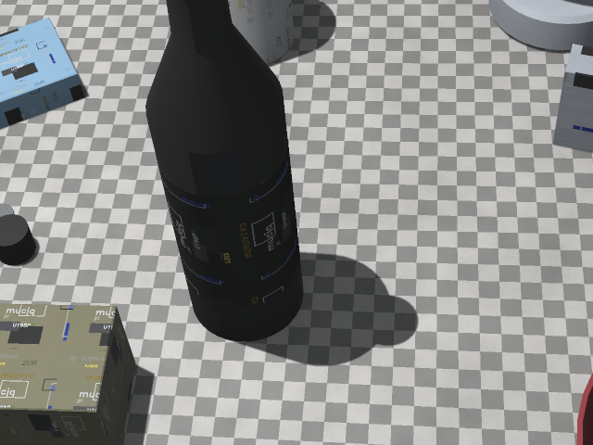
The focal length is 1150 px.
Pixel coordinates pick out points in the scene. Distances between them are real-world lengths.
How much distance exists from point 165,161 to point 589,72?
12.37 inches

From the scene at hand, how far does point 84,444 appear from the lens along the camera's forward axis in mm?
680

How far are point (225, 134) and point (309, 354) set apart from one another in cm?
19.8

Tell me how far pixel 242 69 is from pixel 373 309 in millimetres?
231

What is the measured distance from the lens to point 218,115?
0.593 m

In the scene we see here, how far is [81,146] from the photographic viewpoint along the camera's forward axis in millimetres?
867

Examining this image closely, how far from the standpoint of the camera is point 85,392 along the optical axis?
654mm

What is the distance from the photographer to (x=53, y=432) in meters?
0.670

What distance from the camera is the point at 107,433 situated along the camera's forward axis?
674 millimetres

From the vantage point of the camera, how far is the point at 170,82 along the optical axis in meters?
0.593

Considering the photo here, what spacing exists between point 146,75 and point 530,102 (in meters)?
0.299

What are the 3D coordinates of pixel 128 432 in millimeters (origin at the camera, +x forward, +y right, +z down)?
(714, -105, 131)

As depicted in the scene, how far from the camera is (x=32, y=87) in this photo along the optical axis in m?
0.870

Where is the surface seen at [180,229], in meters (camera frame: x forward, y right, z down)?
(0.677, -0.069, 0.004)

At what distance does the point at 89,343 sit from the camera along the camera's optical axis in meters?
0.674

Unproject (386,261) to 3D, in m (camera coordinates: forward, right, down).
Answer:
(0.782, 0.061, 0.027)

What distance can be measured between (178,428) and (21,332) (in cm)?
11.5
